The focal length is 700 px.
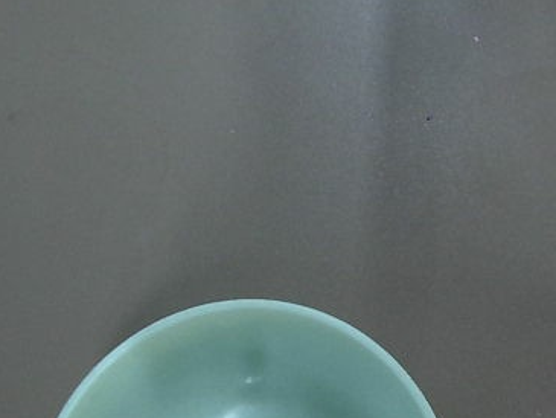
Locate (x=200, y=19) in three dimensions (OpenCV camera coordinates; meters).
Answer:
(-0.034, -0.085, 0.331)

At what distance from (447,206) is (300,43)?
99 millimetres

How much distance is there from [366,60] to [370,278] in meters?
0.099

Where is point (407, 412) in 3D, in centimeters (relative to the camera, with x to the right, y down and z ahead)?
(4.3, 6.8, 22.7)

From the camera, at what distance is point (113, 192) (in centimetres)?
31.3

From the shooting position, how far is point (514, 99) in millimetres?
303

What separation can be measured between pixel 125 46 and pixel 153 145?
4.9 cm

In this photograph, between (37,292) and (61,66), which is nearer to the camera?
(37,292)

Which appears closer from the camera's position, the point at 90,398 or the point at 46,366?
the point at 90,398

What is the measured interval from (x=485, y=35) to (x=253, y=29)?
4.10 inches

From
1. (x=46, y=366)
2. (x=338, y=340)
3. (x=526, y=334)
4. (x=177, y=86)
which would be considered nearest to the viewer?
(x=338, y=340)

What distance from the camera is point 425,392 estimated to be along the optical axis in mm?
274

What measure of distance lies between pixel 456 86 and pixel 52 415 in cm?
21.8

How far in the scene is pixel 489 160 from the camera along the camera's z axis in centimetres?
29.7

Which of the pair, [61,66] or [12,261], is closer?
[12,261]

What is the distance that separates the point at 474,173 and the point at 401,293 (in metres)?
0.061

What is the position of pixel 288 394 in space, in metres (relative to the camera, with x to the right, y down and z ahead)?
(0.004, 0.072, 0.272)

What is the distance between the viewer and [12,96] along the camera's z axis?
33.1cm

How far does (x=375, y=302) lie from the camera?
28.7 centimetres

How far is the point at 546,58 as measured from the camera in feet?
1.005

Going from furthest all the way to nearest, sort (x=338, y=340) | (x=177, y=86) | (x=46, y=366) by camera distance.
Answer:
1. (x=177, y=86)
2. (x=46, y=366)
3. (x=338, y=340)

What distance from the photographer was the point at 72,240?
0.309 metres

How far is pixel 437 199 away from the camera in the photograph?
0.968 feet
